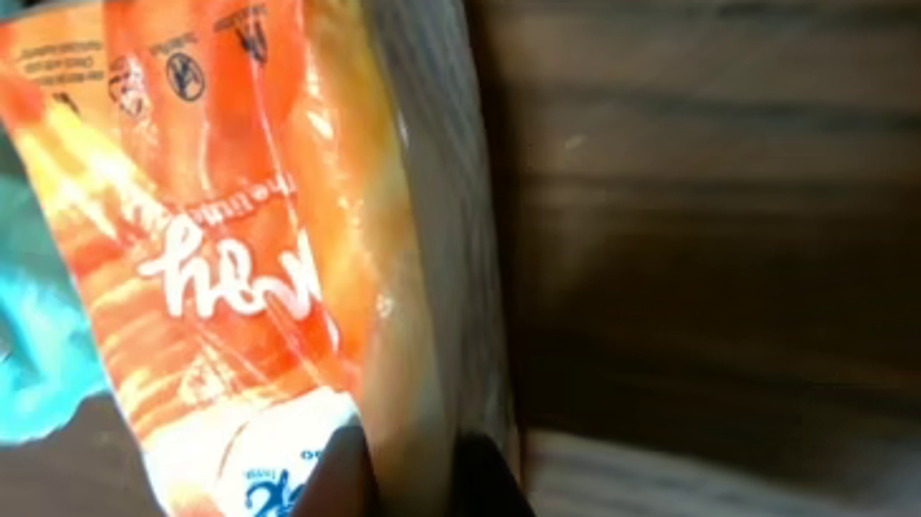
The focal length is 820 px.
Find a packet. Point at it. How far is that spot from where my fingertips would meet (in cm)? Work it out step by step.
Where the fingertips would meet: at (435, 476), depth ≈ 9.5 cm
Packet: at (238, 104), depth ≈ 8.4 cm
Ahead = object depth - fingertip depth = 8.4 - 9.5 = -1.1 cm
Right of the fingertips ≈ -2.0 cm
Down from the fingertips ≈ -4.2 cm
Total distance = sqrt(ahead^2 + right^2 + down^2) = sqrt((-1.1)^2 + (-2.0)^2 + (-4.2)^2) = 4.8 cm
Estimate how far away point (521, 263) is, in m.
0.098
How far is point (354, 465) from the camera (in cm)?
8.0
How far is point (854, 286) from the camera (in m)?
0.081
